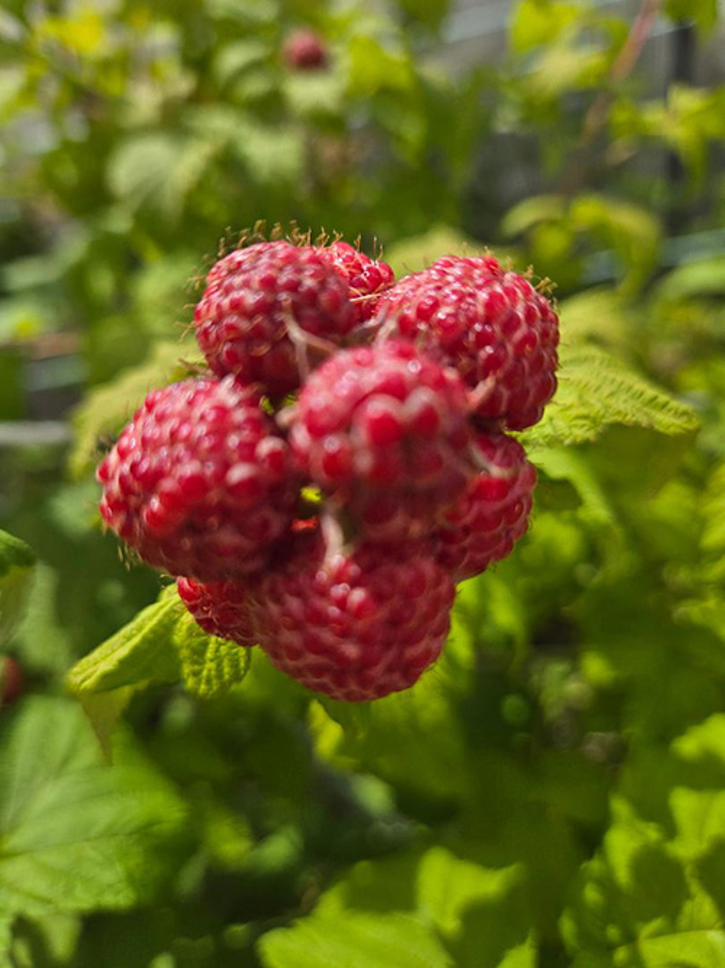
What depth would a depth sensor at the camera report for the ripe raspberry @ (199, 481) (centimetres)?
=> ~11cm
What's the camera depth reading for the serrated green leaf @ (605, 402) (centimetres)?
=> ~15cm
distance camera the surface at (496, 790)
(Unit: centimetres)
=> ~18cm
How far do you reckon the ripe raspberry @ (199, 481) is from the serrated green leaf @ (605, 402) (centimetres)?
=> ~5cm
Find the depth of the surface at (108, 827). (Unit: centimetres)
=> ~17cm
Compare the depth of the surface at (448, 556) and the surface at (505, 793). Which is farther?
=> the surface at (505, 793)
